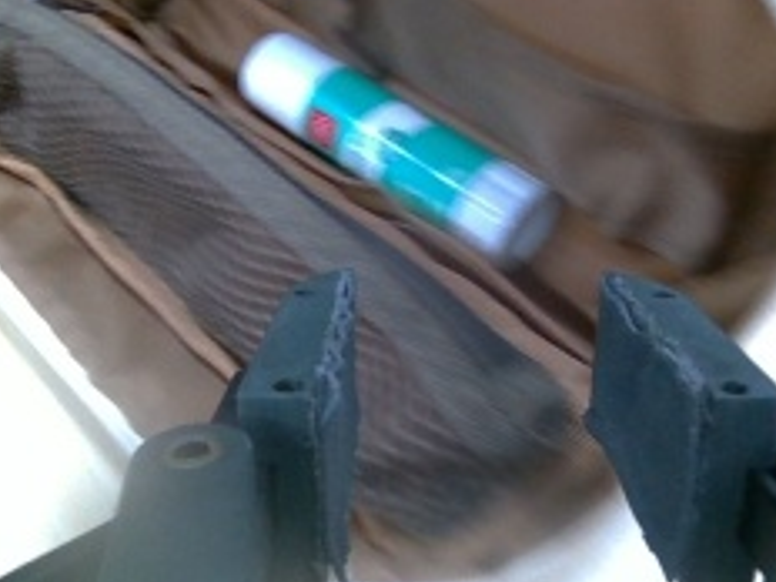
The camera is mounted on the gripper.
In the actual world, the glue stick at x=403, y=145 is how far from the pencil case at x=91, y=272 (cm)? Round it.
Roughly 9 centimetres
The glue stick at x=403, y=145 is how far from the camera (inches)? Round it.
Roughly 7 inches
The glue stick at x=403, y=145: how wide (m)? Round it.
Roughly 0.02 metres
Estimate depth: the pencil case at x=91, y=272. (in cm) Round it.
Roughly 19 centimetres
